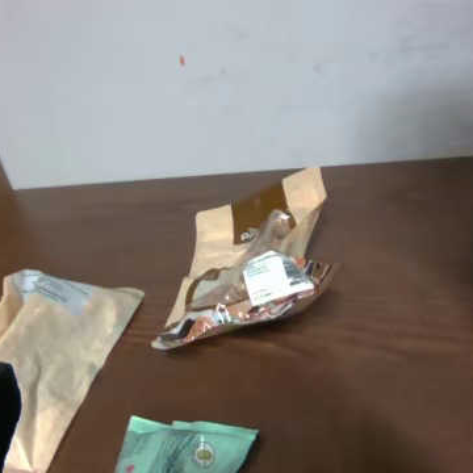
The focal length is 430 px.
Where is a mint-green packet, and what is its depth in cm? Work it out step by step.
Pixel: (184, 447)
Edges: (124, 444), (251, 444)
Apparent size = 251 - 124 = 127 px
True size ≈ 7.5 cm
Depth = focal length * true size / apparent size = 430 * 7.5 / 127 = 25.4 cm
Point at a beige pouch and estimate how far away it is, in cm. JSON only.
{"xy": [53, 326], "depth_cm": 35.1}
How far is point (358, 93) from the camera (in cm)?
55.4
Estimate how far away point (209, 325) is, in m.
0.331
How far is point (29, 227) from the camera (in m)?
0.604
